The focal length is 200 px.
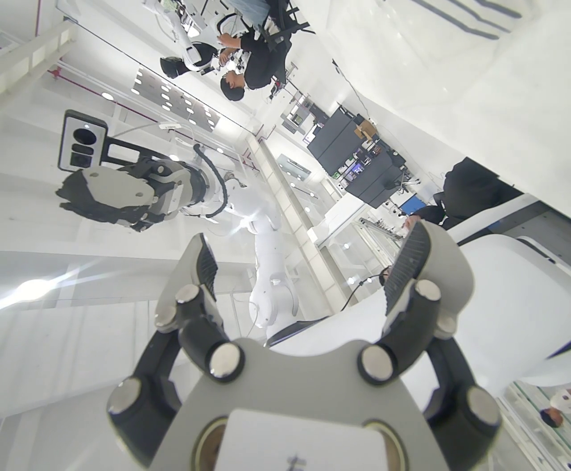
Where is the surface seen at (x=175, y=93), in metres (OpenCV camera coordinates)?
(-3.778, -3.769, 5.912)

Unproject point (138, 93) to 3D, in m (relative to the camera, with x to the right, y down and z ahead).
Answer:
(-4.776, -3.677, 5.795)

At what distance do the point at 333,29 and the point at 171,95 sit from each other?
7725mm

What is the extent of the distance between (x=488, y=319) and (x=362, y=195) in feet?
16.62

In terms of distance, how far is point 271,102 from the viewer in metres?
5.57

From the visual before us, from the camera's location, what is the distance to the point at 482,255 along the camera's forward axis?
1.008 feet

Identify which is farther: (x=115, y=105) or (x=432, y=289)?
(x=115, y=105)

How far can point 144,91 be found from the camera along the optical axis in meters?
5.78

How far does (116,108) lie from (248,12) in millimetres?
6116

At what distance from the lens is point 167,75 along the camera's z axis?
2155 millimetres

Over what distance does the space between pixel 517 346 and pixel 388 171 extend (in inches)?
184.42

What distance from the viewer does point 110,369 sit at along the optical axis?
313.6cm

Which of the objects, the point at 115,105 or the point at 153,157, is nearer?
the point at 153,157

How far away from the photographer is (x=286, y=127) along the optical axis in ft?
18.95

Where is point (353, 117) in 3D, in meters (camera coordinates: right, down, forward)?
(1.019, -2.073, 3.996)

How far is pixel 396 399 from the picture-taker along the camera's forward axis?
0.05m

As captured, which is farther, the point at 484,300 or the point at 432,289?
the point at 484,300

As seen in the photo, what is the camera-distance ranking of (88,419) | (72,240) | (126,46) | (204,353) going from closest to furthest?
(204,353)
(88,419)
(72,240)
(126,46)

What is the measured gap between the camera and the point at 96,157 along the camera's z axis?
23.7cm

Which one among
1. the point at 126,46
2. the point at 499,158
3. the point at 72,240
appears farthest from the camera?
the point at 126,46

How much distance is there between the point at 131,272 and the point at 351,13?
202.14 inches

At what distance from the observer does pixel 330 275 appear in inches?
230.63

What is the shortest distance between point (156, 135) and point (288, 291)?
7092 millimetres
